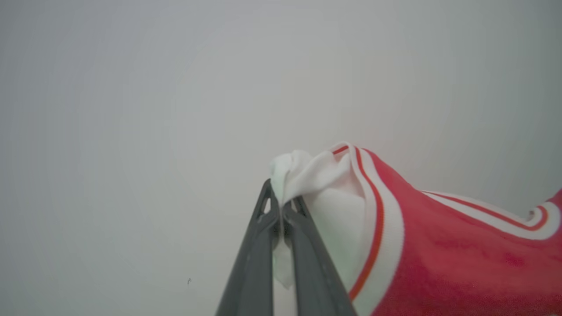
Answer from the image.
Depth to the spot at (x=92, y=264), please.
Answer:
28.0 cm
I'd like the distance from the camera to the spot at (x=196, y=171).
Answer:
27.7 cm
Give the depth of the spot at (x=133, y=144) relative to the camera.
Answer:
27.8 cm
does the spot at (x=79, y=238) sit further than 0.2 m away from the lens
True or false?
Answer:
true
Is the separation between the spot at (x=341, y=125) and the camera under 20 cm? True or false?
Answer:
false
